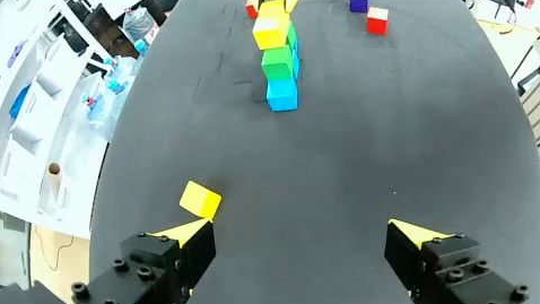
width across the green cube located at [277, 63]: 3cm
